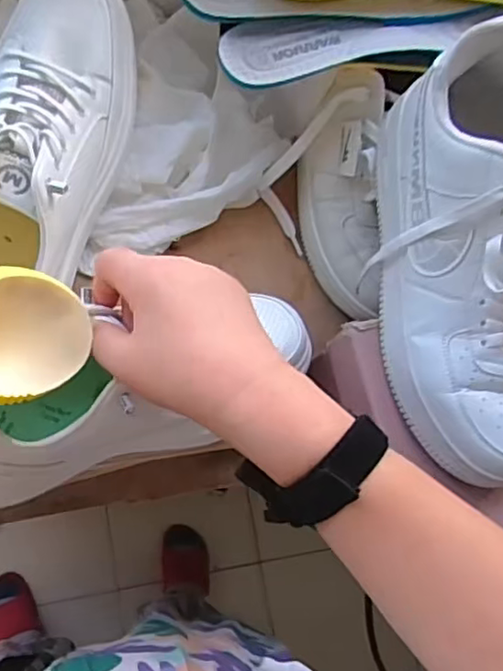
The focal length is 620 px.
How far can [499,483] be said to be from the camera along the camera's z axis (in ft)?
1.393

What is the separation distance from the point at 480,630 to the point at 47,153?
363 mm

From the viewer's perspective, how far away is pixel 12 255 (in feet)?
1.495

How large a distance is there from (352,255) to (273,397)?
264 mm

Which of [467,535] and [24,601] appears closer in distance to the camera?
[467,535]

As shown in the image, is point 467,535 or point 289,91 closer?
point 467,535

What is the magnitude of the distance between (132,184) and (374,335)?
232mm

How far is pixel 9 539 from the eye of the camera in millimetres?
1142

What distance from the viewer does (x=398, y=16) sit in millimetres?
509

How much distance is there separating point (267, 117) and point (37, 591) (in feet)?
3.316

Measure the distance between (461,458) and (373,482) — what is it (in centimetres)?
14.7

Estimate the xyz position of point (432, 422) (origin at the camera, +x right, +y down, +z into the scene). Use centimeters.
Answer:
(11.9, 6.0, 42.3)

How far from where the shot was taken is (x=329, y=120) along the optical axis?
53.2 cm

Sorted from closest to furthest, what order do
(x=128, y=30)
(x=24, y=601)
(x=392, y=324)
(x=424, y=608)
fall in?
(x=424, y=608) < (x=392, y=324) < (x=128, y=30) < (x=24, y=601)

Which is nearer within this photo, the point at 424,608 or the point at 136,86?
the point at 424,608

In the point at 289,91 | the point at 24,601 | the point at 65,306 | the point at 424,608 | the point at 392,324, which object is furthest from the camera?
the point at 24,601

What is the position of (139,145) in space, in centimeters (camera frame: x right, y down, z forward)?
(-9.3, -15.1, 53.1)

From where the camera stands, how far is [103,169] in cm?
47.7

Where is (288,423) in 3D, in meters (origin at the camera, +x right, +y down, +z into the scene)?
(0.017, 0.044, 0.300)

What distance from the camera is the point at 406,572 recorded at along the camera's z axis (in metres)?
0.287

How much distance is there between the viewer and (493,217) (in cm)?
39.3

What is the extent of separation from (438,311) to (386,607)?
19.7 centimetres

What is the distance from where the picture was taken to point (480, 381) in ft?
1.352
